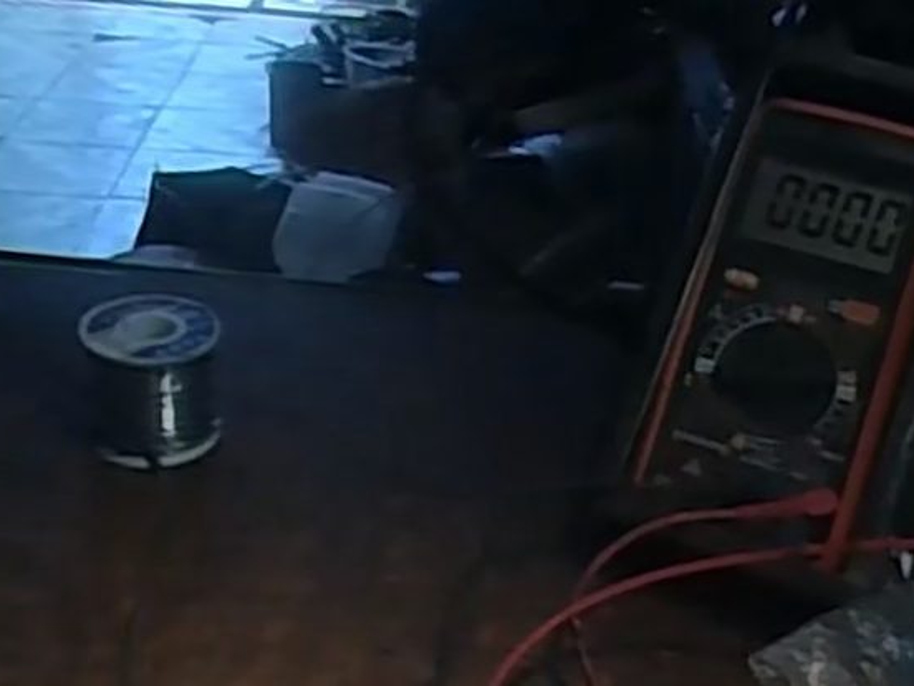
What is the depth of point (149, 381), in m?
0.463
